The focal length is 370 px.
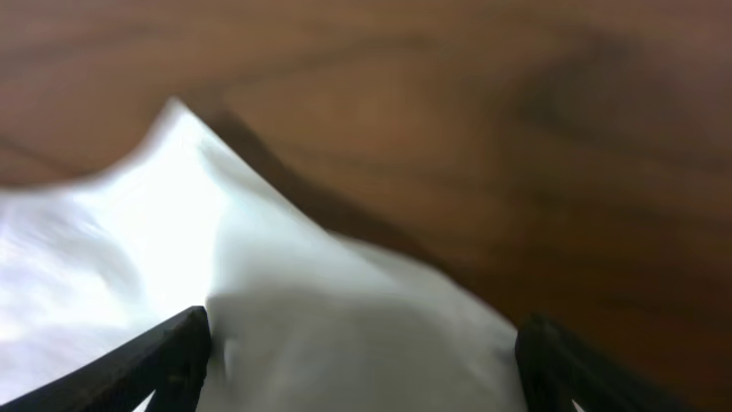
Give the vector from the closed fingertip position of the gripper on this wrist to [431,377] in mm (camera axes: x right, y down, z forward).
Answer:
(19, 12, 5)

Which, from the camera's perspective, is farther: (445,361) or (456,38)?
(456,38)

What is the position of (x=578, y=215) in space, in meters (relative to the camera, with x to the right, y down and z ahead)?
(0.068, 0.004, 0.116)

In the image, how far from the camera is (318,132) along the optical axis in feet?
0.45

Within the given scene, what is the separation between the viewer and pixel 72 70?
0.542ft

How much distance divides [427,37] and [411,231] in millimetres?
84

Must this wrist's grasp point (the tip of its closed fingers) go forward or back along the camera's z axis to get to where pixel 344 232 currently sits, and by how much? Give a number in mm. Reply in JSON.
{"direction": "forward", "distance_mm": 27}

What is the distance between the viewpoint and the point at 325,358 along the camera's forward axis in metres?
0.10

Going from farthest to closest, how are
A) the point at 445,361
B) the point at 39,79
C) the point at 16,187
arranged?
the point at 39,79, the point at 16,187, the point at 445,361

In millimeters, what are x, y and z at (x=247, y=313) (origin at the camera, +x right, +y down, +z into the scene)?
(-34, 32, 108)

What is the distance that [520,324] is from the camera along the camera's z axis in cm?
10.5

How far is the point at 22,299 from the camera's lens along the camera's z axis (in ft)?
0.38

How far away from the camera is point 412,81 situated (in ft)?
0.47

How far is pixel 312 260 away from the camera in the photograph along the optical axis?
11.2cm

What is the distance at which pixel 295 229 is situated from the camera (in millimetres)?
117

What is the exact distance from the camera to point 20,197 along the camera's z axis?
0.13 meters

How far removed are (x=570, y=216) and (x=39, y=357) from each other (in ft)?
0.55

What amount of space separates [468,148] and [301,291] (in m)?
0.07

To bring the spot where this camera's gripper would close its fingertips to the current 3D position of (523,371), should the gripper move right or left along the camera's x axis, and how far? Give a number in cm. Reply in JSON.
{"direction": "right", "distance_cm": 3.9}

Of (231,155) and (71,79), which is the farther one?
(71,79)

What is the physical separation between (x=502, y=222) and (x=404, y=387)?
5.8cm

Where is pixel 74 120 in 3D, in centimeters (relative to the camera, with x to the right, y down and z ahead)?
(-12.0, -3.5, 15.4)

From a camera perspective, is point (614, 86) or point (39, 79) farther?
point (39, 79)

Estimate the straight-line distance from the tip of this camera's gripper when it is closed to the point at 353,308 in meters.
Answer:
0.01

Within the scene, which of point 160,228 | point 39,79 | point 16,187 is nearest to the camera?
point 160,228

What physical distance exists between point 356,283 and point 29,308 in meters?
0.10

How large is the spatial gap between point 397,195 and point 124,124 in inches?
4.54
